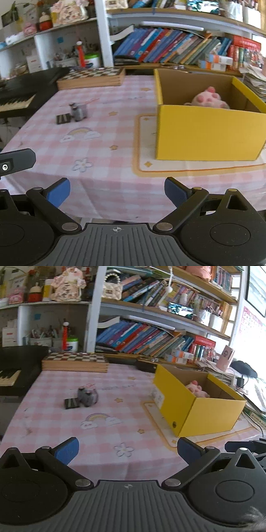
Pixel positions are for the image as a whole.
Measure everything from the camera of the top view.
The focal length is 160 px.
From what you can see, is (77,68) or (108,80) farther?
(77,68)

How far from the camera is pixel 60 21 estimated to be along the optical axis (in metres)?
0.566

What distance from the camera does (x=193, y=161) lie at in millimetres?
294

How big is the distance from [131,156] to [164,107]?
0.421 feet

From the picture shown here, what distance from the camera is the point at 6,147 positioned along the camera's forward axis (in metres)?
0.353

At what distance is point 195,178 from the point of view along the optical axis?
0.265 m

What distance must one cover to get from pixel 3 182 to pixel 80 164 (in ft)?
0.906

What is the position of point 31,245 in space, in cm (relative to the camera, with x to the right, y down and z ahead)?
(-3.2, 3.7, 3.5)

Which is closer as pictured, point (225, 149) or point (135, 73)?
point (225, 149)

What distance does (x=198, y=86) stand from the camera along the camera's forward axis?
0.409 metres

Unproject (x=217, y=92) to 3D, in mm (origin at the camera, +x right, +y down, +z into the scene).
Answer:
(245, -116, 408)

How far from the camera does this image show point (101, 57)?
832 mm

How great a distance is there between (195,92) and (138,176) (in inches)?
11.38

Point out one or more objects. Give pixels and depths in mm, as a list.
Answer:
- pink plush toy (209, 99): 368 mm

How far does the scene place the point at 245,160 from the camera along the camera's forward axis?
28.1 centimetres

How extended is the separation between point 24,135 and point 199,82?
20.36 inches

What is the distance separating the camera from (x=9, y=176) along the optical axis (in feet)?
1.055

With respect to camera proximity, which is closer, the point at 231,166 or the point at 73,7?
the point at 231,166
